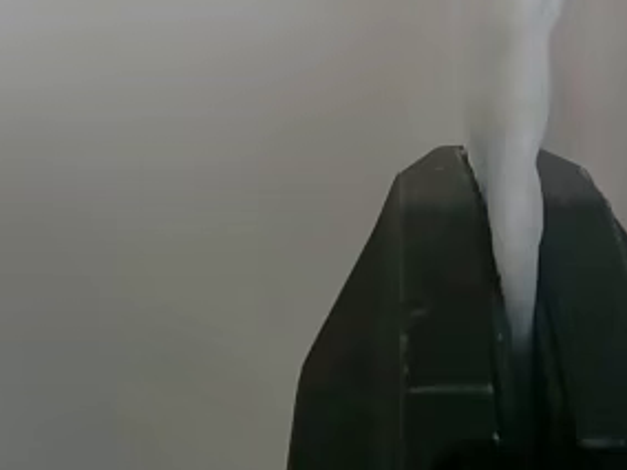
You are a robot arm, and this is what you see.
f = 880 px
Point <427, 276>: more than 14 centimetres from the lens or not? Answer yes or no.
No.
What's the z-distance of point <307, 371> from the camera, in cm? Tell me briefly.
From the viewpoint of this photo, point <307, 371> is 6.6 centimetres away.
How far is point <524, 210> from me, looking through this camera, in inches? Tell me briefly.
The range from the camera to point <524, 210> is 2.8 inches.
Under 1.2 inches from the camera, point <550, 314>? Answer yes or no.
No.
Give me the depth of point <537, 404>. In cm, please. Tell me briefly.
Along the camera's viewing axis, point <537, 404> is 6.4 centimetres out.
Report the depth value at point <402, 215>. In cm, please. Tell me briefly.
The z-distance from the camera to point <402, 215> is 7.3 centimetres.
